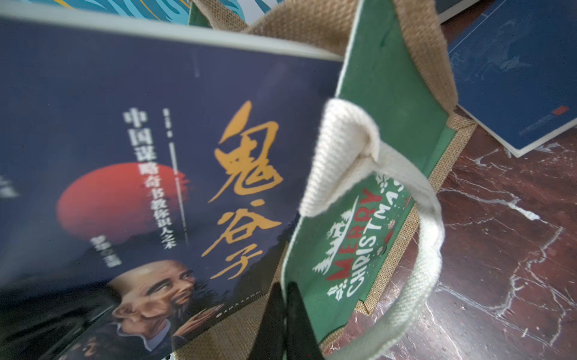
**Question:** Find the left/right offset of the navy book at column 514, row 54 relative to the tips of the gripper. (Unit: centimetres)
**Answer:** right by 21.7 centimeters

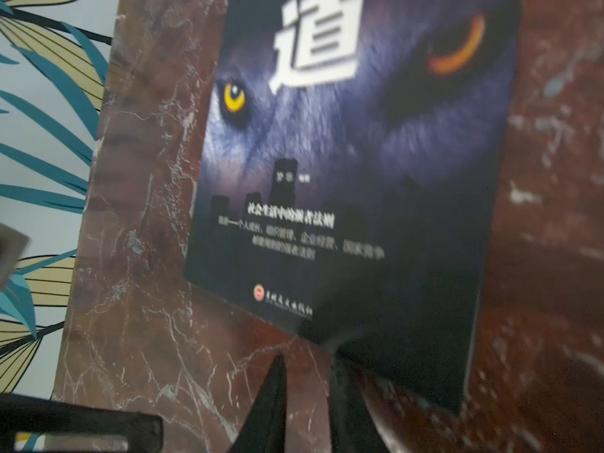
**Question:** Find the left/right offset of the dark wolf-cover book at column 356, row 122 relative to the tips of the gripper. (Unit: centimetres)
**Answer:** right by 1.9 centimeters

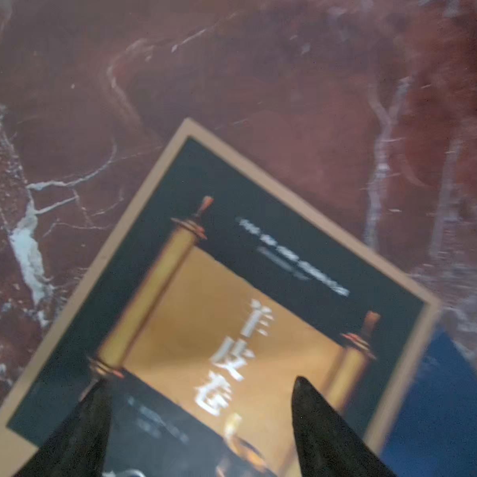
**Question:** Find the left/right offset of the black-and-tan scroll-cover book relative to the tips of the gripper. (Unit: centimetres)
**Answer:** right by 1.3 centimeters

